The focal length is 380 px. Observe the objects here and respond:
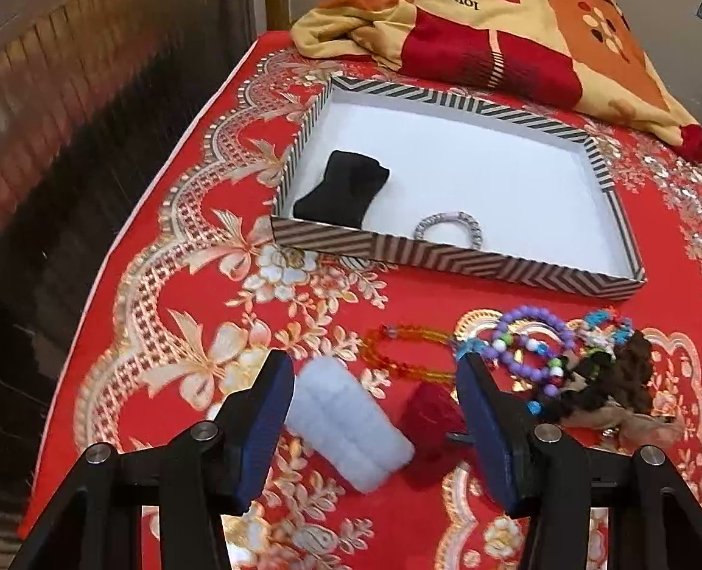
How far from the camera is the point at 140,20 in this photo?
345 millimetres

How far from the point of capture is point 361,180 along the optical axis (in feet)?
0.966

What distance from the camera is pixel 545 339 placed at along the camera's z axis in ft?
0.875

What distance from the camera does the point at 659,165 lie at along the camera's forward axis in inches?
16.54

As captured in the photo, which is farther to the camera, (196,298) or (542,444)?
(196,298)

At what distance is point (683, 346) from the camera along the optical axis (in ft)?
0.866

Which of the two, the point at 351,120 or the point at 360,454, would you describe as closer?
the point at 360,454

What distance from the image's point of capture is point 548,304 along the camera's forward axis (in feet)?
0.932

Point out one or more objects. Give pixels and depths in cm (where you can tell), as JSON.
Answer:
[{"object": "slatted wooden panel", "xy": [43, 75]}, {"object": "brown scrunchie", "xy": [621, 379], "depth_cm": 22.7}, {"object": "silver bracelet", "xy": [449, 227]}, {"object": "white fluffy scrunchie", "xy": [348, 433], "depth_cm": 19.8}, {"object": "purple bead bracelet", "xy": [531, 336]}, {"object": "folded blanket", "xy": [500, 26], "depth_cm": 44.5}]

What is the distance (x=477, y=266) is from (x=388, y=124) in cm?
20.8

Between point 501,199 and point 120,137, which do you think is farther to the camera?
point 120,137

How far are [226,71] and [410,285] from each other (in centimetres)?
61.1

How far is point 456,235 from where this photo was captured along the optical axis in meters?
0.314

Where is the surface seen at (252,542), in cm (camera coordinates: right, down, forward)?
(-6.4, 16.1, 18.9)

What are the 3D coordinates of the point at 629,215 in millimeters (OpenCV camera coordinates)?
(330, -81, 351)

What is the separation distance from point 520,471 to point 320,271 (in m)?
0.239

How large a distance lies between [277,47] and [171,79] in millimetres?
174

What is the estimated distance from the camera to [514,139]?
39.8cm
